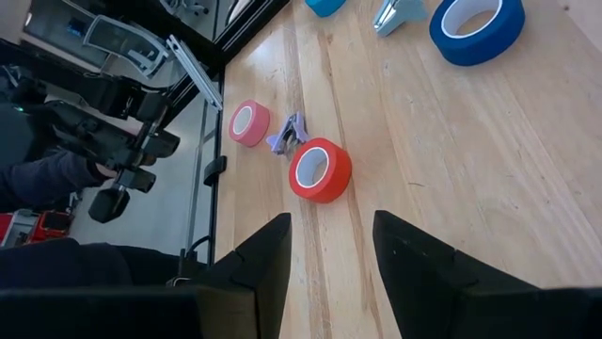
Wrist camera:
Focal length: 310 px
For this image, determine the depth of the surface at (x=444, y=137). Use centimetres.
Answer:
The camera is 23.7 cm from the surface at (x=444, y=137).
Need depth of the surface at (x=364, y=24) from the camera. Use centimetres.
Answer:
Roughly 34.7 cm.
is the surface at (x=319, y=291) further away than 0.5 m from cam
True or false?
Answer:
false
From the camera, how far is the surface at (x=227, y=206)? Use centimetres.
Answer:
Somewhere near 42.7 cm.
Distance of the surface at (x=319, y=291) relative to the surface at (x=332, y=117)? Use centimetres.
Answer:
approx 17.8 cm
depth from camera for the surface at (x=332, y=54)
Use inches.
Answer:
Roughly 14.6 in.
